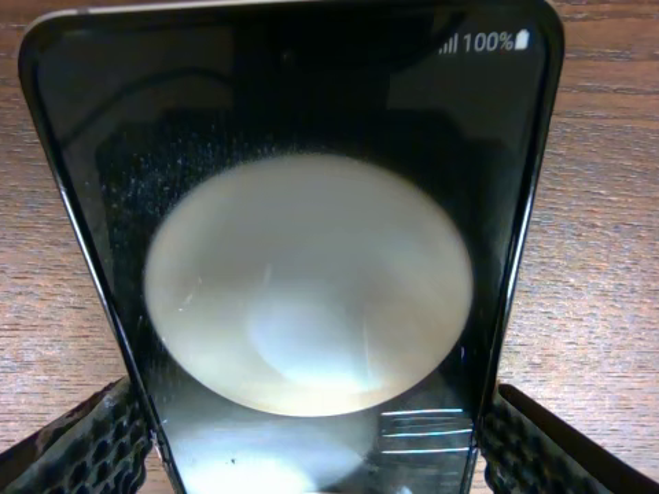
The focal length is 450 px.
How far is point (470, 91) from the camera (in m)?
0.061
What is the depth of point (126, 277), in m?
0.074
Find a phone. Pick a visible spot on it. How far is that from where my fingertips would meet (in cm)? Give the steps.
Where the fingertips would meet: at (320, 405), depth ≈ 9.5 cm
Phone: at (221, 109), depth ≈ 6.2 cm
Ahead = object depth - fingertip depth = 6.2 - 9.5 = -3.3 cm
Right of the fingertips ≈ -1.4 cm
Down from the fingertips ≈ -5.3 cm
Straight-line distance = √(ahead² + right² + down²) = √((-3.3)² + (-1.4)² + (-5.3)²) = 6.4 cm
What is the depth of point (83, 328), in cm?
13.7
